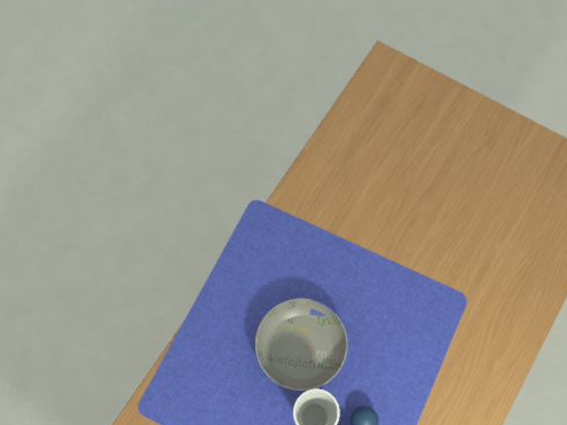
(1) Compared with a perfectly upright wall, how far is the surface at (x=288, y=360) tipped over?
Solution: 90 deg
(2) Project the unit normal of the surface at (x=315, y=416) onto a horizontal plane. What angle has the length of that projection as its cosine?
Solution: 90 deg
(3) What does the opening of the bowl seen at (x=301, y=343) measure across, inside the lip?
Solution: 14.0 cm
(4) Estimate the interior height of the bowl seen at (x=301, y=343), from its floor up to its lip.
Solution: 3.2 cm
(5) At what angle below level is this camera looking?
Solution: 68 deg
